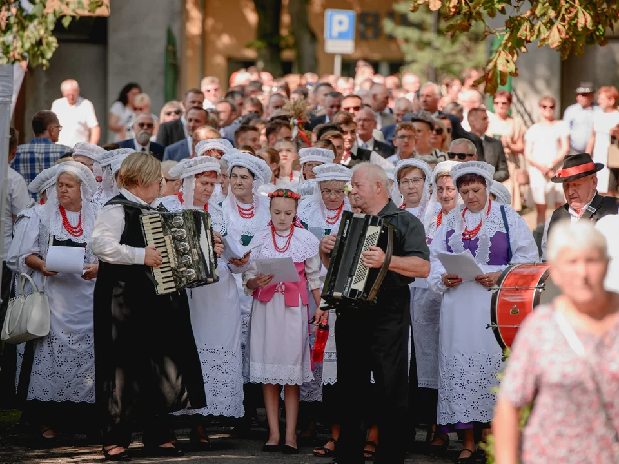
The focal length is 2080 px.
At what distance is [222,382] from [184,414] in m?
0.46

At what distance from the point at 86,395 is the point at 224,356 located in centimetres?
113

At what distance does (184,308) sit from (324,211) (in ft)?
8.75

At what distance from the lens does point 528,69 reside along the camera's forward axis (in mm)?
38433

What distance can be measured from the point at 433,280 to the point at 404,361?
1.57 meters

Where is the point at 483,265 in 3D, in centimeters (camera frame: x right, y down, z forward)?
(129, 25, 1534)

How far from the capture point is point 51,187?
16.5m

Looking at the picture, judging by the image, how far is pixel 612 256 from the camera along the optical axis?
1209cm

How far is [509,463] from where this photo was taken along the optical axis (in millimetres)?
8110

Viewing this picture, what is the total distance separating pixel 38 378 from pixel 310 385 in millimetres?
2162

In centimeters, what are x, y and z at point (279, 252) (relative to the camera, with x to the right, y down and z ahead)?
(-23, 16, 1601)

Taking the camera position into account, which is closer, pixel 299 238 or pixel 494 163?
pixel 299 238

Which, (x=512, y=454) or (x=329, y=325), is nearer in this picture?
(x=512, y=454)

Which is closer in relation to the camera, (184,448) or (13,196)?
(184,448)

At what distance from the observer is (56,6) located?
46.2ft

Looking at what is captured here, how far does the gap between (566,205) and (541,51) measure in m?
22.4

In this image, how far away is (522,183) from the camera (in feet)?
97.6

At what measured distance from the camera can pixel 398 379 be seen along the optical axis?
13842 millimetres

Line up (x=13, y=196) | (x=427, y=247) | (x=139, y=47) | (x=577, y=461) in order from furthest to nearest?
(x=139, y=47) > (x=13, y=196) > (x=427, y=247) > (x=577, y=461)

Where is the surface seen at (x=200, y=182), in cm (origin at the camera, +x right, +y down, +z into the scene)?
(-86, -39, 1650)

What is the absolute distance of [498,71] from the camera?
16204mm

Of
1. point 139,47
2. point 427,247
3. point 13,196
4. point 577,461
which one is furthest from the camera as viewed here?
point 139,47

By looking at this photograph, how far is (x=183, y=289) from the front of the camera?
48.2 ft
